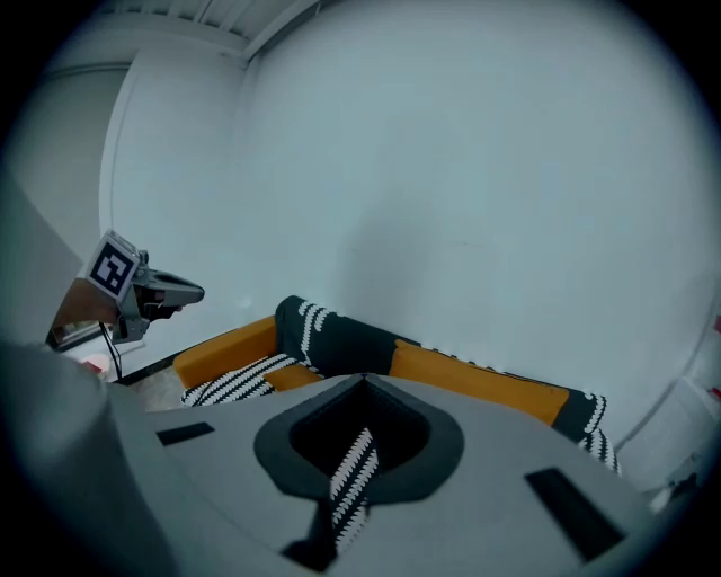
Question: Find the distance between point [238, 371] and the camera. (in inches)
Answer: Approximately 25.5in

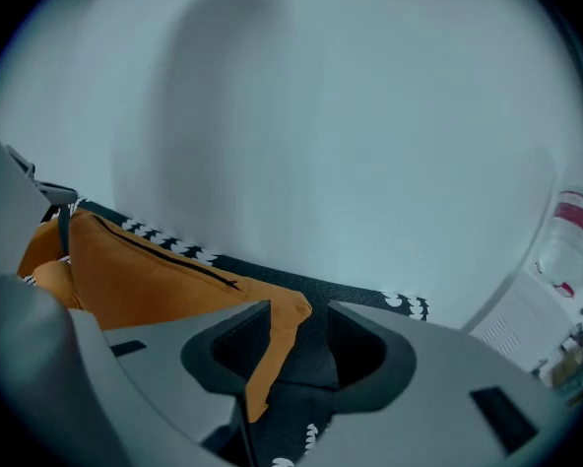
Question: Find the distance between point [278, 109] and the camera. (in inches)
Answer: Approximately 6.2in

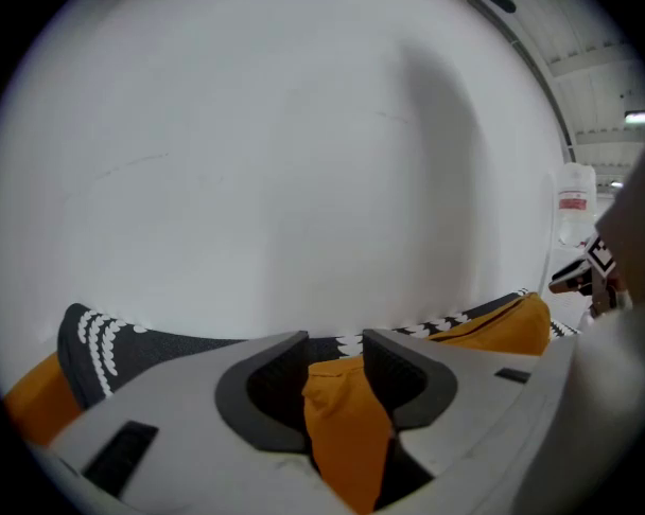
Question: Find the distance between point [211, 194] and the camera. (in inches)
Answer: Approximately 6.9in

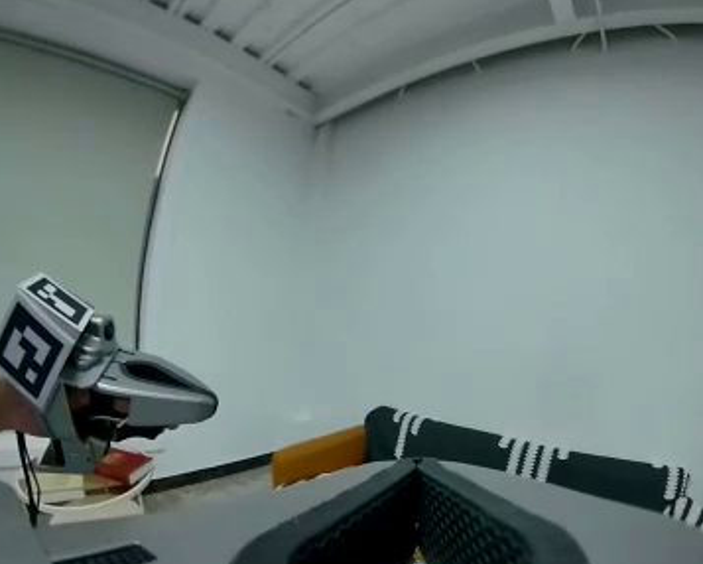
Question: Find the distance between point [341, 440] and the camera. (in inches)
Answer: Approximately 53.7in

